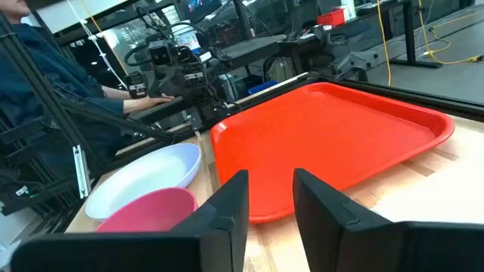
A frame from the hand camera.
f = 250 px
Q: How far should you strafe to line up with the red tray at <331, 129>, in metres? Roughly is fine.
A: right: 0.15 metres
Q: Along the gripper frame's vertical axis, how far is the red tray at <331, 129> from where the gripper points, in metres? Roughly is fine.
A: down: 0.10 metres
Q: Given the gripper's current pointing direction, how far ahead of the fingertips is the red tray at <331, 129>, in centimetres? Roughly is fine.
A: approximately 36 centimetres
